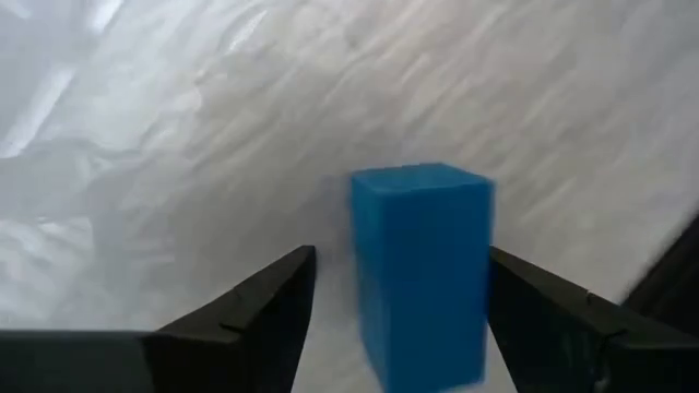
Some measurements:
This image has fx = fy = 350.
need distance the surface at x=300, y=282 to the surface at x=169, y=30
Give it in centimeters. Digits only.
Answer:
7.3
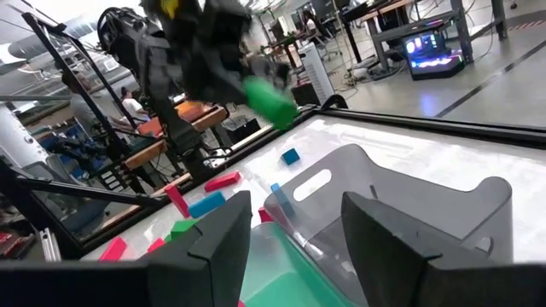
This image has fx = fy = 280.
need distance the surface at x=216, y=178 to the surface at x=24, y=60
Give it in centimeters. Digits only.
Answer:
441.6
